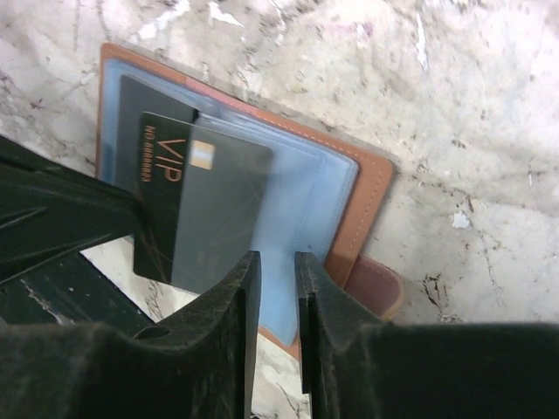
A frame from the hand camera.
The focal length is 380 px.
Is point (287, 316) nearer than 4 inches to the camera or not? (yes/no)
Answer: No.
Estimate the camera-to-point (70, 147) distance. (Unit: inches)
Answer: 9.5 inches.
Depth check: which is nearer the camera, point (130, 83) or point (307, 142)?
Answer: Point (307, 142).
